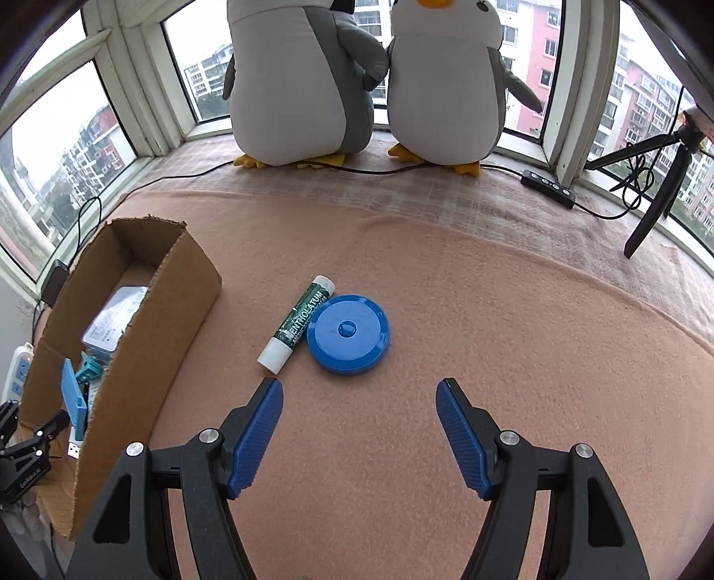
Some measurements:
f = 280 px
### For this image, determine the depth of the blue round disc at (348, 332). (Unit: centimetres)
16.2 centimetres

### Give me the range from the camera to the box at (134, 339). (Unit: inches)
4.8 inches

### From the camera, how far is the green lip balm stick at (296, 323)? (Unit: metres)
0.167 metres

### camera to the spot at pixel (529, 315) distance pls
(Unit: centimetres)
17.1 centimetres

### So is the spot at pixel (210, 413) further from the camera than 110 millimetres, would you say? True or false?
true

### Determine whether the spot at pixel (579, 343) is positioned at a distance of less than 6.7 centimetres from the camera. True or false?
false

